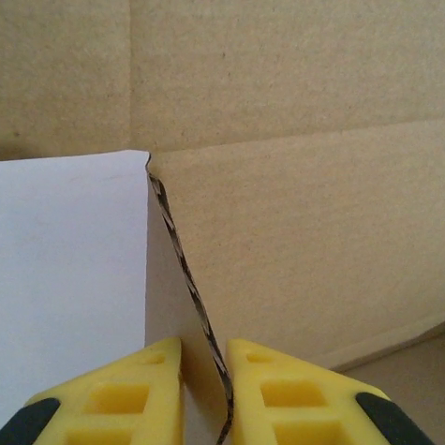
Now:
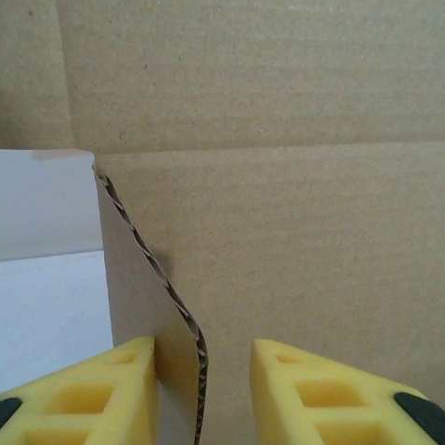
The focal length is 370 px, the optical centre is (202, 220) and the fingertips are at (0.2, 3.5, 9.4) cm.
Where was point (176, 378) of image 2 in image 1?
[200, 380]
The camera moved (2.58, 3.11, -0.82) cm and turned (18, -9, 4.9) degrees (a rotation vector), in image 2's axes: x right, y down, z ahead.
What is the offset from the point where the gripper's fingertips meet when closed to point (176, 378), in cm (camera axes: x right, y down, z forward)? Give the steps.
Same point in image 1: (200, 380)
Lens distortion: small
Corrected for the turn = (200, 380) rotated by (-18, 9, -4.9) degrees = (288, 547)
Parallax in y = 547 − 378 = 169 px
Pixels from centre = 547 − 220 = 327 px
Depth = (focal length × move down − pixels from centre × move ahead) ÷ parallax = (370 × 3.11 − 327 × (-0.82)) ÷ 169 = (1150.7 − (-268.14)) ÷ 169 = 1418.84 ÷ 169 = 8.4 cm
Right of the camera = (x − centre x) × depth ÷ focal length = (176 − 202) × 8.4 ÷ 370 = -0.6 cm
Down from the camera = (y − centre y) × depth ÷ focal length = (378 − 220) × 8.4 ÷ 370 = 3.6 cm
Offset = (right, down, depth) − fingertips = (-0.6, 3.6, 8.4) − (0.2, 3.5, 9.4) = (-0.8, 0.1, -1.0) cm
Between the fingers? yes
